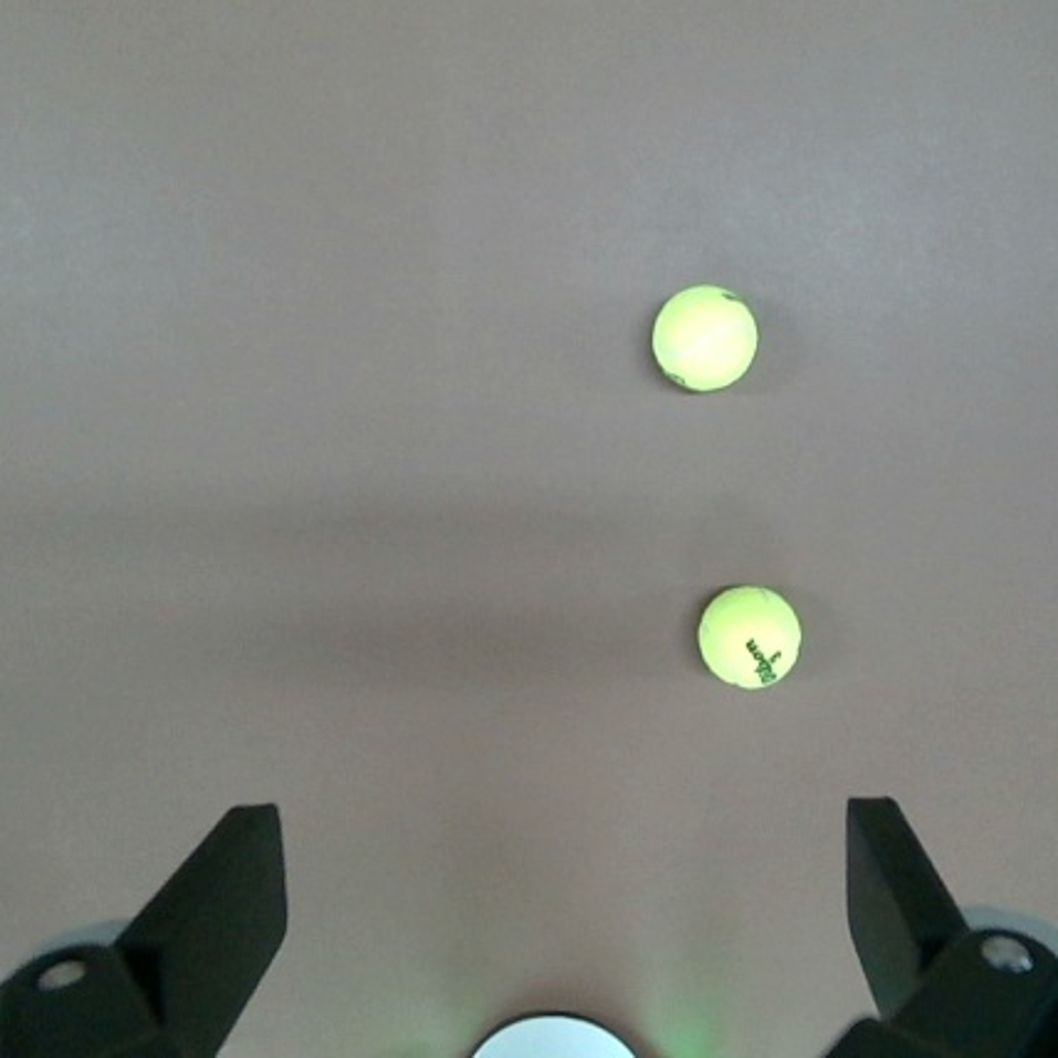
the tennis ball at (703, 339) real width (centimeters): 6
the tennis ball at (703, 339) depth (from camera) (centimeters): 60
